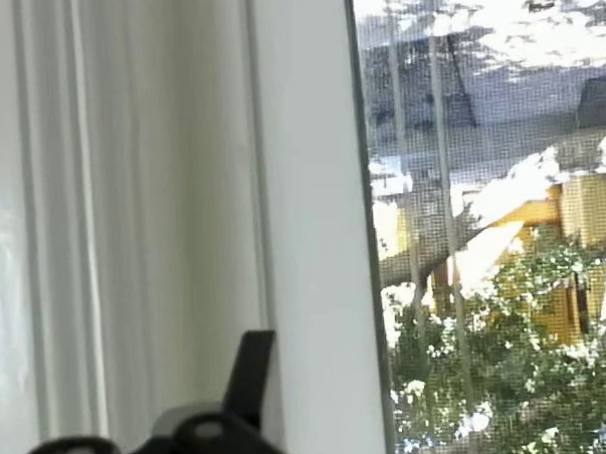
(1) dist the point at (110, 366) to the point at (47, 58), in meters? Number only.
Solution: 0.092
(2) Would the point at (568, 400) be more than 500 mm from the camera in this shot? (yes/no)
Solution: no
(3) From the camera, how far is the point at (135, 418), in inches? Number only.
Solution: 8.7
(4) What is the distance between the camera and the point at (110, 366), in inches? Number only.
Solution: 8.6
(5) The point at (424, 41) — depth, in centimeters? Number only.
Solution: 24.2
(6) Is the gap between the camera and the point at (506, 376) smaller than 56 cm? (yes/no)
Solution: yes
